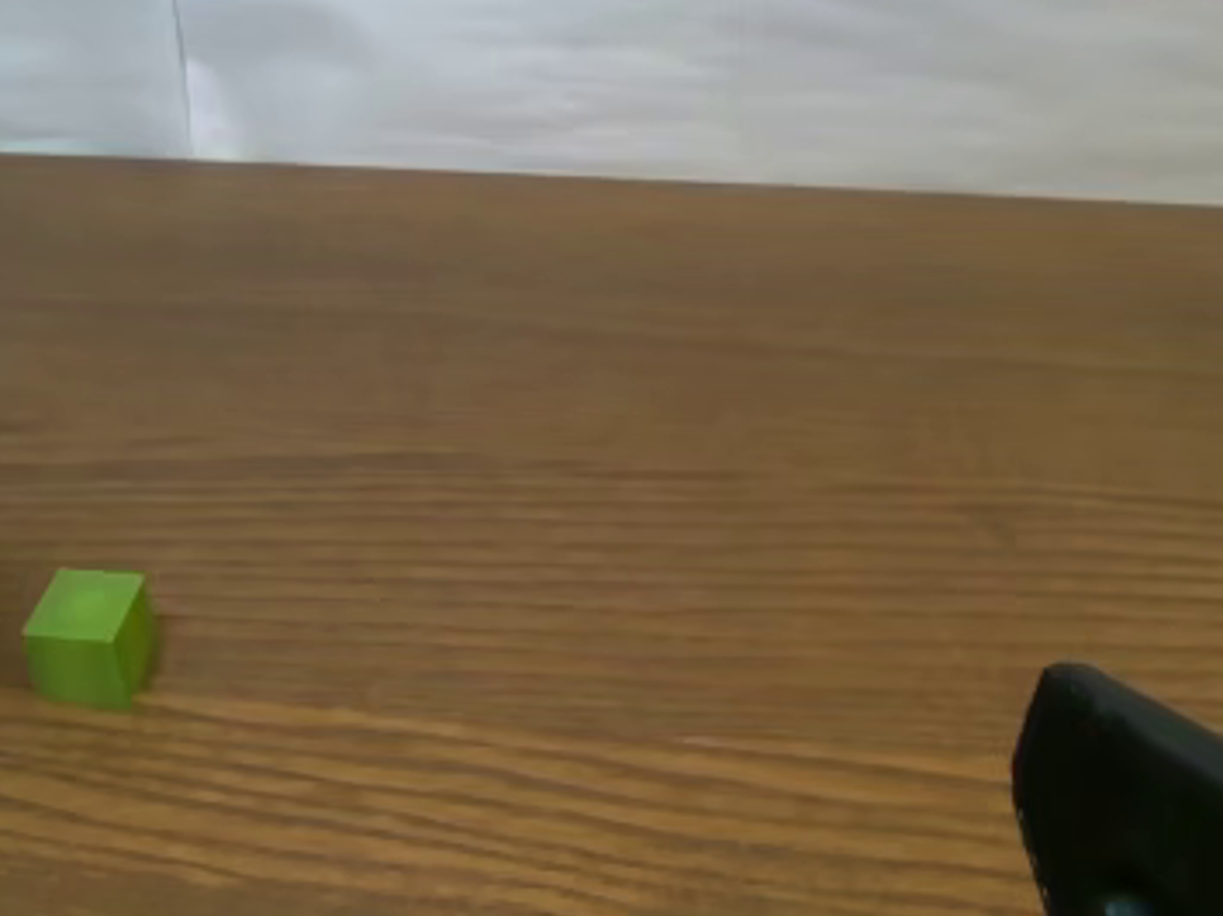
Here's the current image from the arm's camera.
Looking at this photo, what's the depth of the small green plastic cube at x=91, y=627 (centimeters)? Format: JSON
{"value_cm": 30.8}

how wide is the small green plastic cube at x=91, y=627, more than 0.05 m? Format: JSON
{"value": false}

